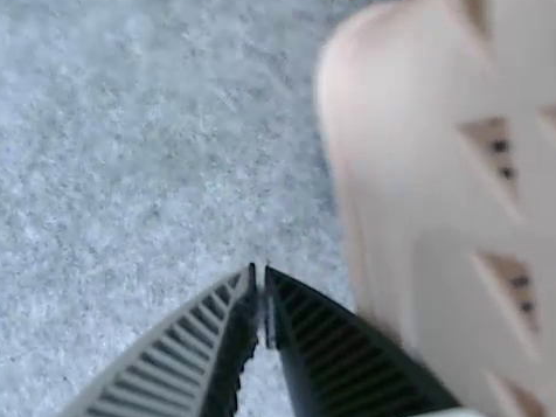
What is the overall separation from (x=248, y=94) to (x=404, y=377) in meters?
0.082

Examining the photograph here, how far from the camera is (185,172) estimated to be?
0.490 ft

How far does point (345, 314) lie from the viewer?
0.105m

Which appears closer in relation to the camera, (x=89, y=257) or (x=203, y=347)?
(x=203, y=347)

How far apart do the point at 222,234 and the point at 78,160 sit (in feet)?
0.159

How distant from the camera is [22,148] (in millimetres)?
163

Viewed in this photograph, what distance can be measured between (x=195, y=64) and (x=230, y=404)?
0.281ft

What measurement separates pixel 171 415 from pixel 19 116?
0.373 ft

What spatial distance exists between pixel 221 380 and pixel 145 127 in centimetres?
8.1

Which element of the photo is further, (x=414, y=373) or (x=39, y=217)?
(x=39, y=217)

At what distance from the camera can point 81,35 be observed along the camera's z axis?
0.148 meters

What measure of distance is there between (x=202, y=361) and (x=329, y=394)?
0.076 feet

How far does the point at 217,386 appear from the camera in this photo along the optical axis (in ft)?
0.306

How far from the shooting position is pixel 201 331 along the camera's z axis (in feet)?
0.337

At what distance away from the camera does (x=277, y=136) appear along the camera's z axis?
13.9 cm

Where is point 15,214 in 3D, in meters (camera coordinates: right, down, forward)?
(-0.081, 0.002, 0.169)

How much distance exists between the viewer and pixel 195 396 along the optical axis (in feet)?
0.287

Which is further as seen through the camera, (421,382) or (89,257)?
(89,257)

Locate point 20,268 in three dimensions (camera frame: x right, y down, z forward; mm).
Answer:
(-82, 19, 173)

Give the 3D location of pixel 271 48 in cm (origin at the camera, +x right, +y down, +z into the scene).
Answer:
(-0.2, -4.1, 13.4)

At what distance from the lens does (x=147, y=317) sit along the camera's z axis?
16.3 centimetres
